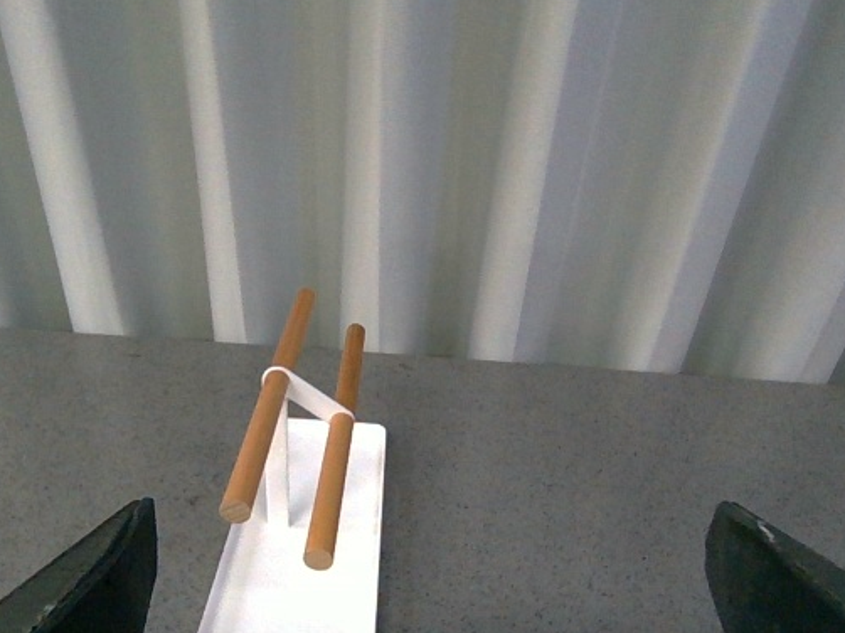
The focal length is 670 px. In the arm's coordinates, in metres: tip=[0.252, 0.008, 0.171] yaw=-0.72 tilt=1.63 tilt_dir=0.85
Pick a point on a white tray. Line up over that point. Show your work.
White tray: pixel (300, 632)
Spot straight below the gripper: below the picture
Error right in the picture ≈ -0.039 m
Error up in the picture ≈ 0.219 m
Picture right, in the arm's axes = (cos(yaw), sin(yaw)) = (cos(-0.72), sin(-0.72)) = (0.752, -0.659)
Picture up, in the arm's axes = (-sin(yaw), cos(yaw)) = (0.659, 0.752)
Move = error right × picture right + error up × picture up = -0.039 × (0.752, -0.659) + 0.219 × (0.659, 0.752) = (0.115, 0.190) m
New position = tip + move = (0.252, 0.008) + (0.115, 0.190) = (0.367, 0.198) m
Length of the move = √(0.115² + 0.190²) = 0.222 m
Lined up to begin with (within 0.02 m)? 0.222 ≥ 0.02, so no
